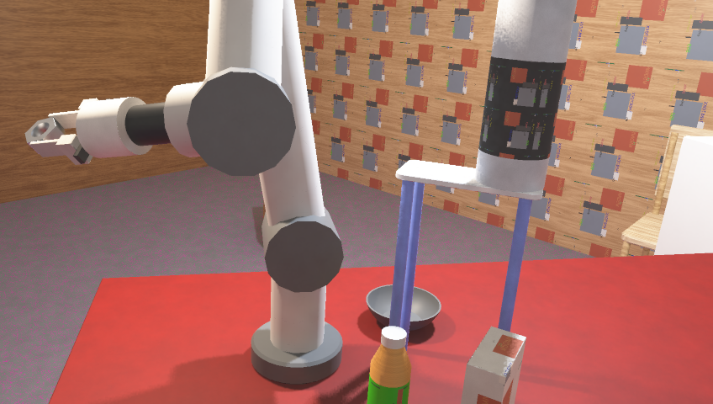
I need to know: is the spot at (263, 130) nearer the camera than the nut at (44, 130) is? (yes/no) yes
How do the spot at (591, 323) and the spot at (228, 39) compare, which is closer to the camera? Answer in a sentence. It's the spot at (228, 39).
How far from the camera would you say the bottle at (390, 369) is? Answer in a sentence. It's about 658 mm away.
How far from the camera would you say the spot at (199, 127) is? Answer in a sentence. That's 543 mm.
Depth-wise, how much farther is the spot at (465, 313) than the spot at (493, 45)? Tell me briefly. 348 mm.
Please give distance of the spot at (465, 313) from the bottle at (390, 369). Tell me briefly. 394 mm or so.
